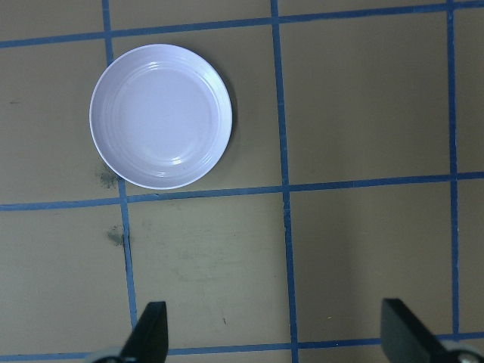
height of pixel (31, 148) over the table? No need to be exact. Its height is 0 cm.
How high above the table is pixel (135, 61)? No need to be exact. It's 2 cm up.
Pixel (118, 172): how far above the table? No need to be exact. It's 3 cm up.
